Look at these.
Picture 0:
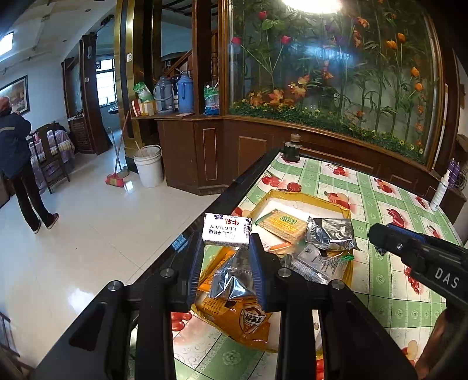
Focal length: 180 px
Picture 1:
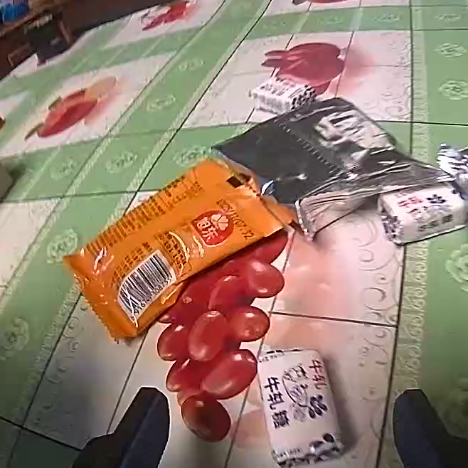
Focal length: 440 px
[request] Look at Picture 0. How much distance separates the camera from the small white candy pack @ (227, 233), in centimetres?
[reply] 11.7 cm
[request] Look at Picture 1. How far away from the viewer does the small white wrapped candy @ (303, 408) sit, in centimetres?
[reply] 12.2 cm
